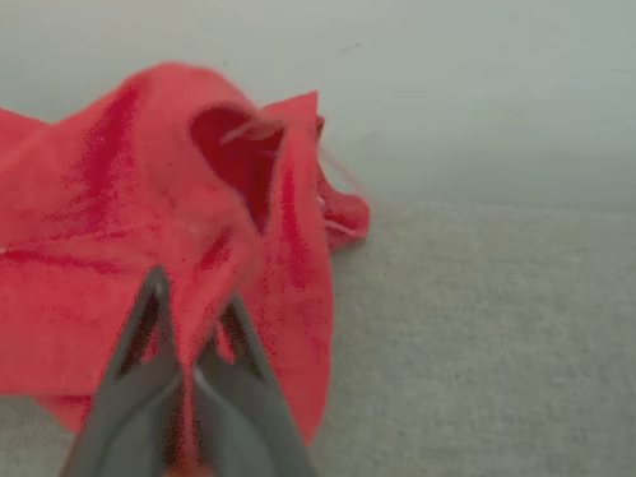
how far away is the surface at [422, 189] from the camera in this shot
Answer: 39.8 cm.
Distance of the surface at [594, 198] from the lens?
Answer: 40.1 cm.
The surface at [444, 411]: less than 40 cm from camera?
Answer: Yes.
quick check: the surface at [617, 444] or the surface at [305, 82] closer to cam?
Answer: The surface at [617, 444].
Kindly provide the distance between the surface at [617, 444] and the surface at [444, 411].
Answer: 5.0 cm.
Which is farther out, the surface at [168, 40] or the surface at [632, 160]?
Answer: The surface at [632, 160].
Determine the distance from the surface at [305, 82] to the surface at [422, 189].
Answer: 10.3 cm.
